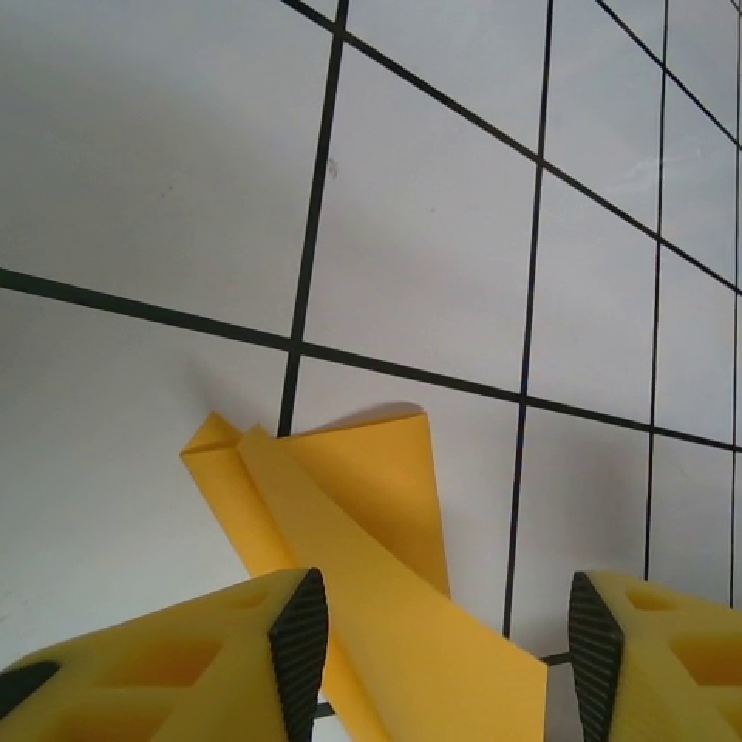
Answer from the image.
how far forward along the gripper's axis is the paper near 354,549 relative to the finger tips The forward offset of the paper near 354,549 from the gripper's fingertips along the approach axis is 6.4 cm.
Left/right offset of the paper near 354,549 with respect to the end effector? Measured left/right from the fingertips, the paper near 354,549 sits 2.6 cm to the left.
